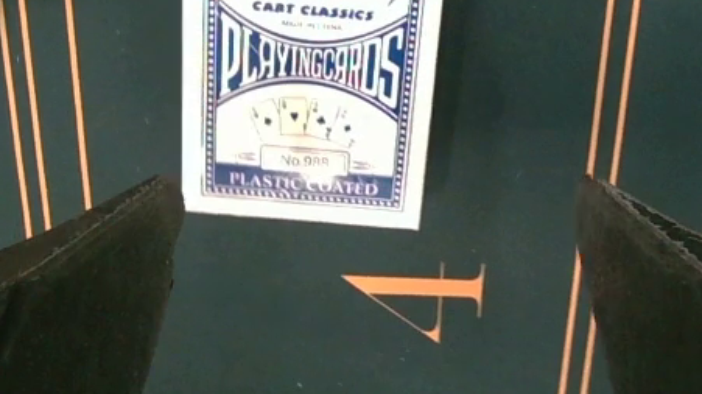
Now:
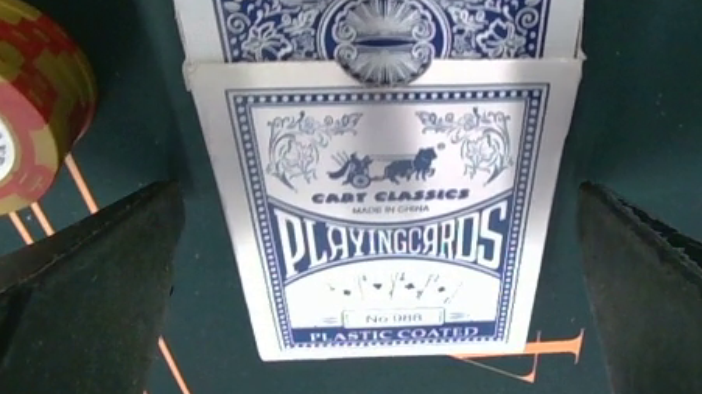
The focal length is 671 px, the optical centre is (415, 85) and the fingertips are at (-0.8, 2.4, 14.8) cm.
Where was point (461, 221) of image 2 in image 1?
[366, 47]
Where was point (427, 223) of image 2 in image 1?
[339, 45]
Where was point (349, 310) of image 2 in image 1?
[267, 145]
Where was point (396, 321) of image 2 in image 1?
[306, 165]
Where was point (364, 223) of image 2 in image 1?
[289, 38]
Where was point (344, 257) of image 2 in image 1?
[270, 77]
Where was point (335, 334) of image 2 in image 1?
[252, 176]
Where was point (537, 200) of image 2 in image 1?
[426, 31]
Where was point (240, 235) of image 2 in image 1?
[190, 40]
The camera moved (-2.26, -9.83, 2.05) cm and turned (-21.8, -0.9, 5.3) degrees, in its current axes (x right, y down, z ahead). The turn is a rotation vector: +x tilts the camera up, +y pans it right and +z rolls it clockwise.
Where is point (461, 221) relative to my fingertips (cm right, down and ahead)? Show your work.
In image 1: (366, 47)
Lens distortion: small
Without the rotation = (366, 47) rotated by (21.8, 0.9, -5.3) degrees = (356, -223)
Shift in y = -223 − 221 = -444 px
Pixels from centre = -223 − 85 = -308 px
Depth = (focal length × move down − pixels from centre × move ahead) / shift = (671 × (-9.83) − (-308) × 2.05) / (-444) = (-6595.93 − (-631.4)) / (-444) = -5964.53 / (-444) = 13.4 cm
Right of the camera = (x − centre x) × depth / focal length = (461 − 415) × 13.4 / 671 = 0.9 cm
Down from the camera = (y − centre y) × depth / focal length = (221 − 85) × 13.4 / 671 = 2.7 cm
From the fingertips = (right, down, depth) − fingertips = (0.9, 2.7, 13.4) − (-0.8, 2.4, 14.8) = (1.7, 0.3, -1.4) cm
Between the fingers? yes
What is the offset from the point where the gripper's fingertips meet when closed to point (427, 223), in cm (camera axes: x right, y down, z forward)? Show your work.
In image 1: (339, 45)
Lens distortion: small
Without the rotation = (339, 45) rotated by (21.8, 0.9, -5.3) degrees = (326, -222)
Shift in y = -222 − 223 = -445 px
Pixels from centre = -222 − 85 = -307 px
Depth = (focal length × move down − pixels from centre × move ahead) / shift = (671 × (-9.83) − (-307) × 2.05) / (-445) = (-6595.93 − (-629.35)) / (-445) = -5966.58 / (-445) = 13.4 cm
Right of the camera = (x − centre x) × depth / focal length = (427 − 415) × 13.4 / 671 = 0.2 cm
Down from the camera = (y − centre y) × depth / focal length = (223 − 85) × 13.4 / 671 = 2.8 cm
From the fingertips = (right, down, depth) − fingertips = (0.2, 2.8, 13.4) − (-0.8, 2.4, 14.8) = (1.0, 0.4, -1.4) cm
Between the fingers? yes
